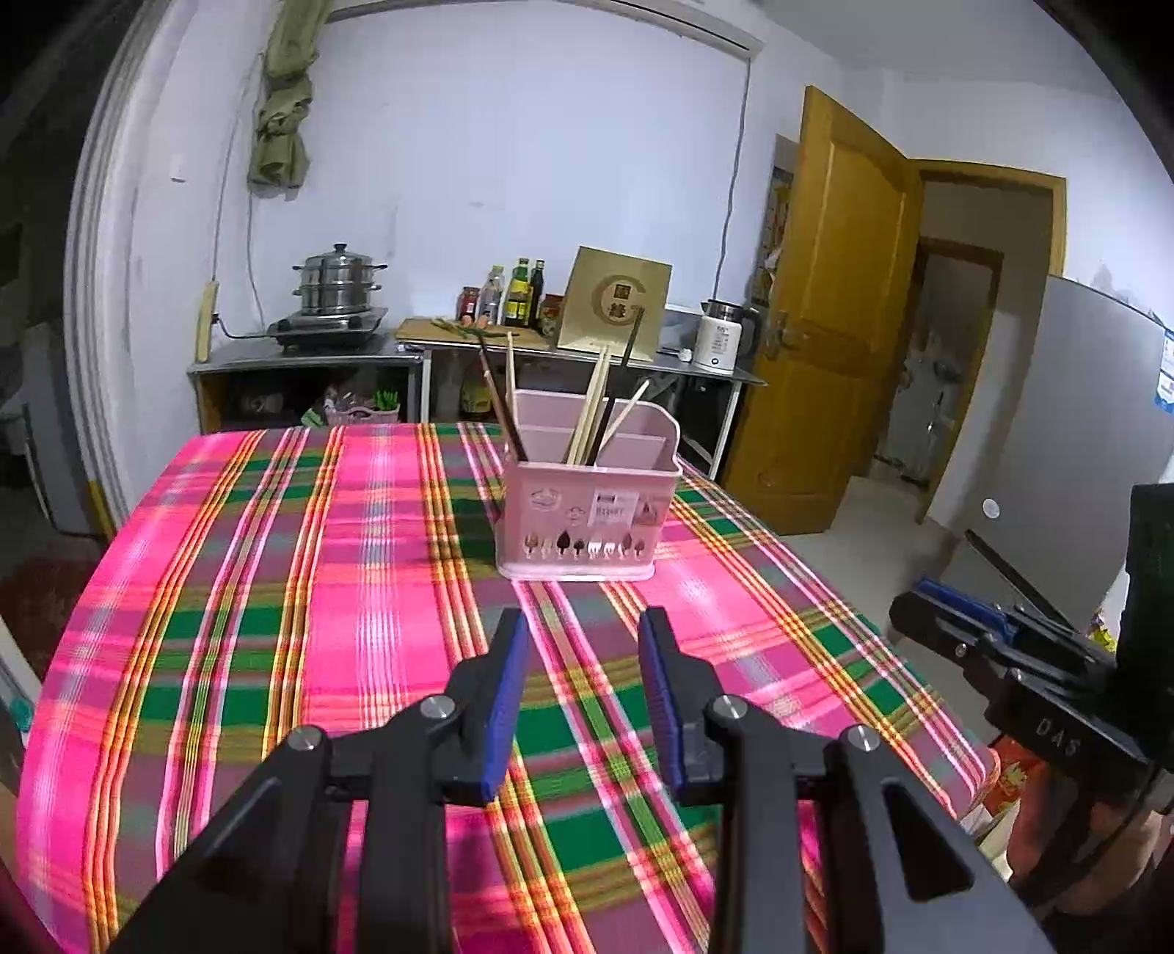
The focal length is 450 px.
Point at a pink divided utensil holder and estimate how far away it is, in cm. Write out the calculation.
Position in the image: (569, 521)
Opposite edges: (505, 481), (670, 501)
Size in the image = √((670 − 505)² + (501 − 481)²) = 166 px
True size ≈ 13.8 cm
Depth = focal length × true size ÷ size in the image = 450 × 13.8 ÷ 166 = 37.4 cm
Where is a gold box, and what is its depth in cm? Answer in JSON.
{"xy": [609, 286], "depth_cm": 116.6}
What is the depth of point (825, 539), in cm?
205.0
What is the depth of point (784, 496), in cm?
186.7
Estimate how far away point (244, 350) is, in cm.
101.8
